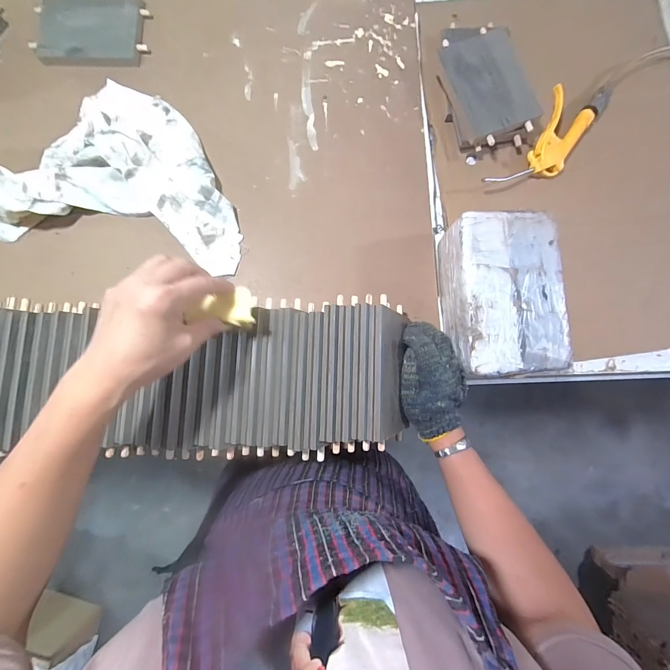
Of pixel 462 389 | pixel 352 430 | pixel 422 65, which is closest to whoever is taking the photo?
pixel 352 430

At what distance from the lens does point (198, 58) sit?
51.0 cm

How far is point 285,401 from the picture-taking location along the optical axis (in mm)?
352

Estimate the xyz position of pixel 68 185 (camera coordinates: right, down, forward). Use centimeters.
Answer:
(-38.5, -21.5, 45.2)

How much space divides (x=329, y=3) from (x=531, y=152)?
1.361 ft

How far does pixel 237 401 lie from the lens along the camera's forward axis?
13.84 inches

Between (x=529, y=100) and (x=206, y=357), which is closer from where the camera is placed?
(x=206, y=357)

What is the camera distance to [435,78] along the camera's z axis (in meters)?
0.516

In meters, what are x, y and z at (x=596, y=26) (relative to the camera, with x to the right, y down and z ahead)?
(0.446, -0.527, 0.536)

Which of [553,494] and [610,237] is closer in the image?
[610,237]

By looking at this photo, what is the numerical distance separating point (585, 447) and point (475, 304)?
4.958ft

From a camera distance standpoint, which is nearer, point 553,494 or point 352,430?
point 352,430

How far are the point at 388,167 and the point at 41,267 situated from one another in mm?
554

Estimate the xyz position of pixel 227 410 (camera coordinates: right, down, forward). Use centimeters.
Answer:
(-12.0, 8.4, 35.1)

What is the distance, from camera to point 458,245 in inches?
15.73

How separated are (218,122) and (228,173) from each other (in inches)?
3.60

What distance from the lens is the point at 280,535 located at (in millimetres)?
242

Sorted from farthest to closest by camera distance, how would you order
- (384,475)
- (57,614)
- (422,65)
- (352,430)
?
(57,614)
(422,65)
(384,475)
(352,430)

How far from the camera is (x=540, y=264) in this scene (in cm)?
38.8

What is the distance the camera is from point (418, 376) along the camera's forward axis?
0.399 metres

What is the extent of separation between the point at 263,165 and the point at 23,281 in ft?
1.350

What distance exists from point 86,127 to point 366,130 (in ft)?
1.370

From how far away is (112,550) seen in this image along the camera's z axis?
1.280 m
